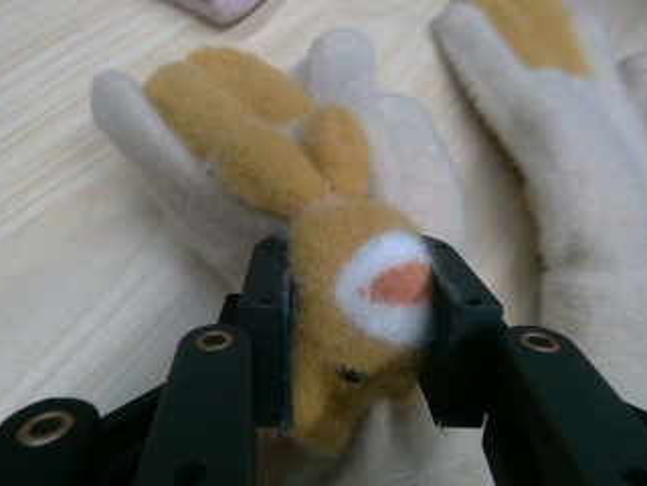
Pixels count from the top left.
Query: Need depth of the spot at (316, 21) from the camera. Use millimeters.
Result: 189
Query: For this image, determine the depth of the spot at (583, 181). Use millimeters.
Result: 163
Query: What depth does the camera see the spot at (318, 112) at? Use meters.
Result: 0.124
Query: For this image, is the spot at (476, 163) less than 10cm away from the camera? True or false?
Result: False.
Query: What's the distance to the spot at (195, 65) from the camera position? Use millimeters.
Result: 124
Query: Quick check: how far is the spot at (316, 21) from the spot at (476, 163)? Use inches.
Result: 3.6
